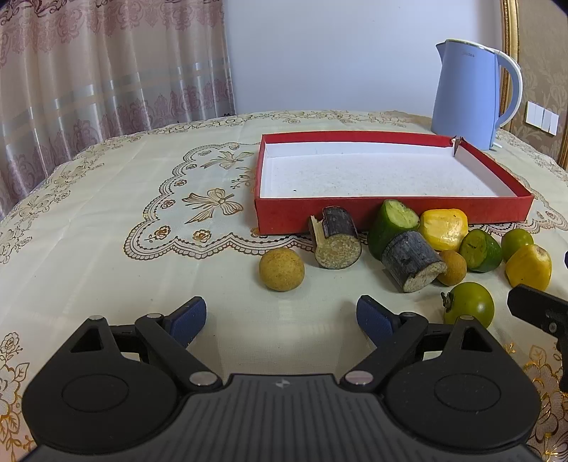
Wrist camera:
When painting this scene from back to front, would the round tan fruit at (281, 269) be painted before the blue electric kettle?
no
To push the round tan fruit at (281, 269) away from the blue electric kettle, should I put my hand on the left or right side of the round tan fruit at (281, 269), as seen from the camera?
right
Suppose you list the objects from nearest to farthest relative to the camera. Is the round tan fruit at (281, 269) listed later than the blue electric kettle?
no
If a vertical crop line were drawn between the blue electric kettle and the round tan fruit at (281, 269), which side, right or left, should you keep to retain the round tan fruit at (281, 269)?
left
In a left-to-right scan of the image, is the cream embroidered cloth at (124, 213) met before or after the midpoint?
before
